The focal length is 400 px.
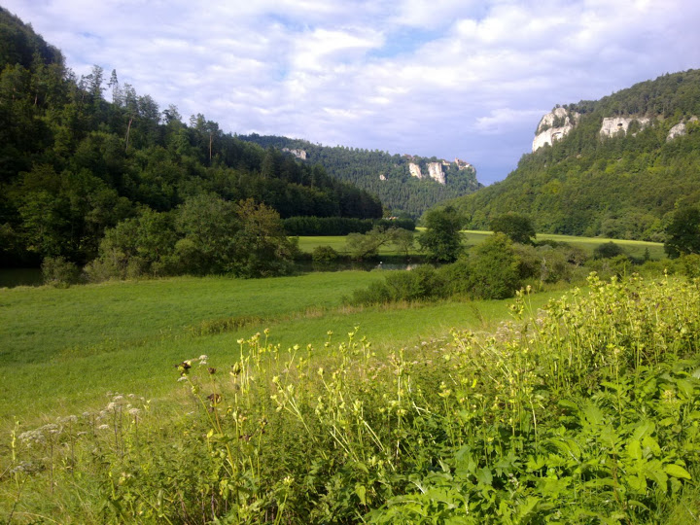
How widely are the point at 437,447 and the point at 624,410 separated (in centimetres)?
130

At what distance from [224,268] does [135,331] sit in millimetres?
22134

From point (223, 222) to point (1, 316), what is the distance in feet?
74.8

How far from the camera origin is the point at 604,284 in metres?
4.24

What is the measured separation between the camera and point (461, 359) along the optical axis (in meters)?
2.87

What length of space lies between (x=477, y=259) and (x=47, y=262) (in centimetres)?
3584

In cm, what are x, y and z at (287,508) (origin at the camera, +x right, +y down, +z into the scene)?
(-38, 149, 245)

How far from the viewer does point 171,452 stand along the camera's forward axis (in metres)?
3.22

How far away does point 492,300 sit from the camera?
942 inches

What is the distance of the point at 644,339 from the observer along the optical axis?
4.06 m

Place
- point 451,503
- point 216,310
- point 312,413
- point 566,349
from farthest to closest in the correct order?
1. point 216,310
2. point 566,349
3. point 312,413
4. point 451,503

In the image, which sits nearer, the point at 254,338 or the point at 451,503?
the point at 451,503

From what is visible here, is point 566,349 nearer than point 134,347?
Yes

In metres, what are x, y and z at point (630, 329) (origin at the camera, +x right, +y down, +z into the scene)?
(2.78, 0.66, 4.02)

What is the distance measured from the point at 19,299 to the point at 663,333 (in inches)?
1289

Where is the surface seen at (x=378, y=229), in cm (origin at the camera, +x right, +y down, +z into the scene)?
(532, -604, 7506)

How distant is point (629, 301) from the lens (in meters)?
4.35

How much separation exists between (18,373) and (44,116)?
78.1 m

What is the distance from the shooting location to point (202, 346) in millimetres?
15453

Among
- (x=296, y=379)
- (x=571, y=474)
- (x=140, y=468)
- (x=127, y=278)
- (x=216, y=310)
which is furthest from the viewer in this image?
(x=127, y=278)

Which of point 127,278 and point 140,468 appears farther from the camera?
point 127,278

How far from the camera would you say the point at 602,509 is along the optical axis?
77.8 inches

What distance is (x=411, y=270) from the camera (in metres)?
25.5
